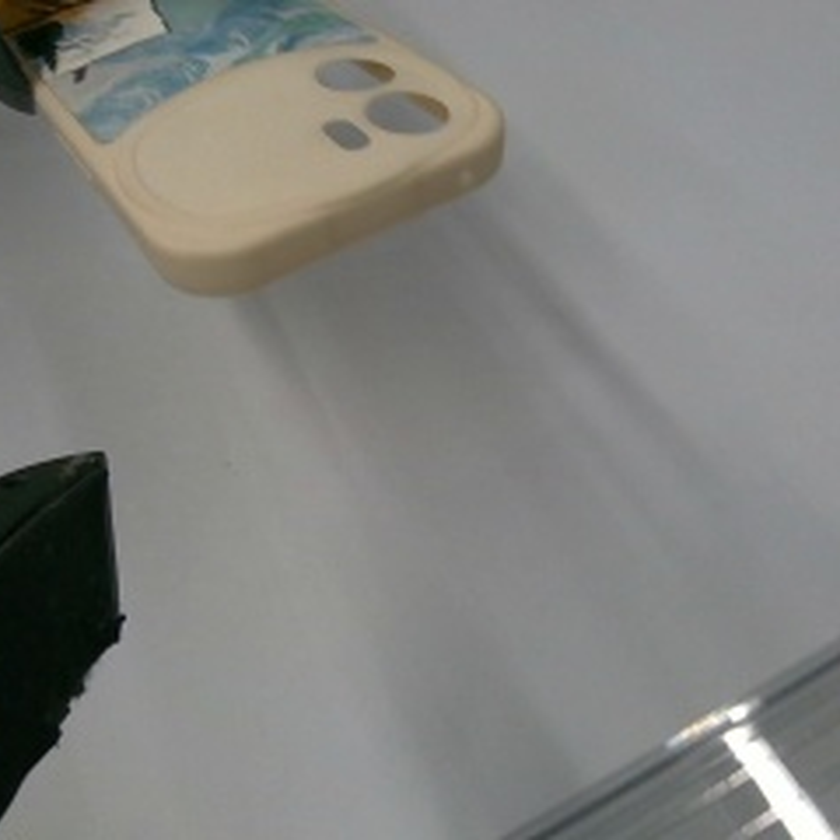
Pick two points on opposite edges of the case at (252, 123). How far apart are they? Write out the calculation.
True span ≈ 7.6 cm
Edges: (104, 191), (410, 52)
Span in pixels = sqrt((410 - 104)^2 + (191 - 52)^2) = 336 px
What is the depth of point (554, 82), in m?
0.355
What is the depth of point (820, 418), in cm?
24.0
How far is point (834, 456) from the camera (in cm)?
23.2
